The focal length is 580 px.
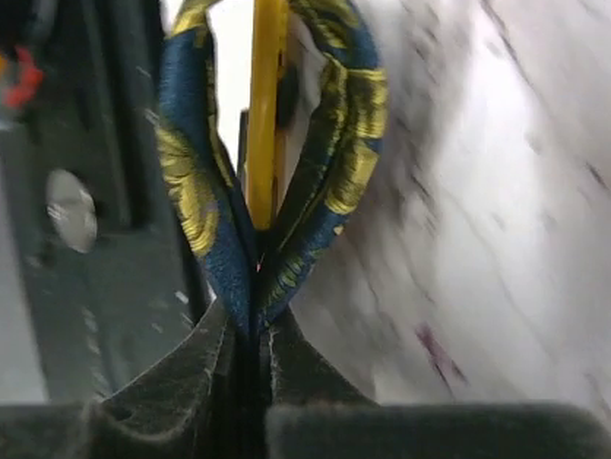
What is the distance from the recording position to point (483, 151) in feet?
0.374

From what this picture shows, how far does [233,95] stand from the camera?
0.155 meters

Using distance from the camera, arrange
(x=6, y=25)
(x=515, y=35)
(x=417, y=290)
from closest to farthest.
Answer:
(x=515, y=35)
(x=417, y=290)
(x=6, y=25)

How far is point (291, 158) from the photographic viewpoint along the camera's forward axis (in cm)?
14.5

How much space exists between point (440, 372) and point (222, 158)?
0.223ft

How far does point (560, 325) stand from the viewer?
111 millimetres

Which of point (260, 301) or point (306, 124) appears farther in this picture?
point (306, 124)

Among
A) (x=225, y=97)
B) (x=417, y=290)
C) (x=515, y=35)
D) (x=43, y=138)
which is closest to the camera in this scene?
(x=515, y=35)

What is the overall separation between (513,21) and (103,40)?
12.8 centimetres

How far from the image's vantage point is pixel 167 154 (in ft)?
0.344

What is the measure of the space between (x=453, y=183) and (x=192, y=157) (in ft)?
0.175

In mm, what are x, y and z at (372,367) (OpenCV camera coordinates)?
(16, 34, 143)

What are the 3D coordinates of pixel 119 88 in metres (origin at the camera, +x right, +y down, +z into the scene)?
(-0.060, -0.046, 0.183)

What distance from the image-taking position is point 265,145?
5.30 inches

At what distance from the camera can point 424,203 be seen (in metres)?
0.124

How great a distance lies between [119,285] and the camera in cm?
21.3

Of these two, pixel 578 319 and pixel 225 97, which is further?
pixel 225 97

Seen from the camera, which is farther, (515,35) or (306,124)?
(306,124)

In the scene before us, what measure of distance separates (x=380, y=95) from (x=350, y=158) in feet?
0.042

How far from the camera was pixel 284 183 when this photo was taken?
0.478ft

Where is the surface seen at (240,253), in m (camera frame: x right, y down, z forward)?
(-0.013, 0.005, 0.115)

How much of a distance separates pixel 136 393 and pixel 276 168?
77 mm

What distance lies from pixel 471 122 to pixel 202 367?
0.228 ft
